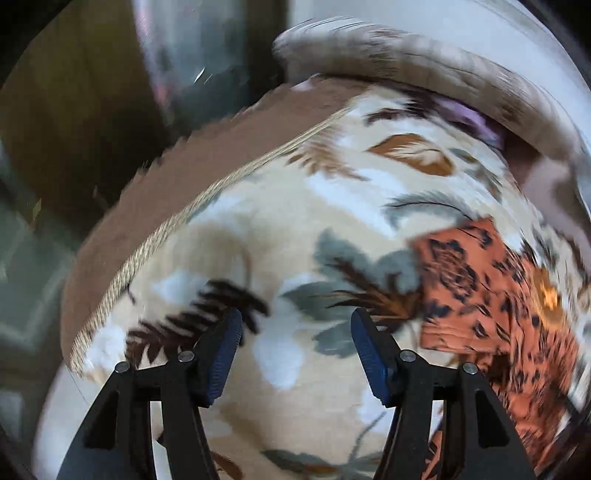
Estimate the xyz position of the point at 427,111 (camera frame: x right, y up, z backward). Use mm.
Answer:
(297, 319, -368)

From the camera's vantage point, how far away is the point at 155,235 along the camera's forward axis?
0.673 ft

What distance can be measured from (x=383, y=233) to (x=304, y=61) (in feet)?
1.52

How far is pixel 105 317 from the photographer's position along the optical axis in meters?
0.16

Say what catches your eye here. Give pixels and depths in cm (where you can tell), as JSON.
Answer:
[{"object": "cream bedspread", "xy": [258, 221], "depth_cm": 22.5}, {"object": "fringe", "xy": [207, 174], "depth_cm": 25.3}, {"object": "garment", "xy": [480, 280], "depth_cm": 18.8}, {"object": "purple cloth", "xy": [476, 117]}]

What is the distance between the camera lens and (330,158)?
29.2 cm

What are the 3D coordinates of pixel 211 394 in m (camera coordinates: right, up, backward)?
(-0.028, -0.048, -0.062)

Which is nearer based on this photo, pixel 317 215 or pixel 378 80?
pixel 317 215

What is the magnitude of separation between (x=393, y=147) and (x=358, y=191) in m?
0.14

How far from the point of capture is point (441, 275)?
0.19 m

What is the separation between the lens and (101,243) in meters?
0.19

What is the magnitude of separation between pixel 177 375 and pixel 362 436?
0.545 ft

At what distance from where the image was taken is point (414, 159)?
1.008ft

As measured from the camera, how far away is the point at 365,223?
0.24 m

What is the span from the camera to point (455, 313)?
17.4 centimetres

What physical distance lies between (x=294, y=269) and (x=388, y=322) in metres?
0.10

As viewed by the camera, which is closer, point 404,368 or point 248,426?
point 404,368

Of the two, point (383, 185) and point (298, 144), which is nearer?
point (383, 185)
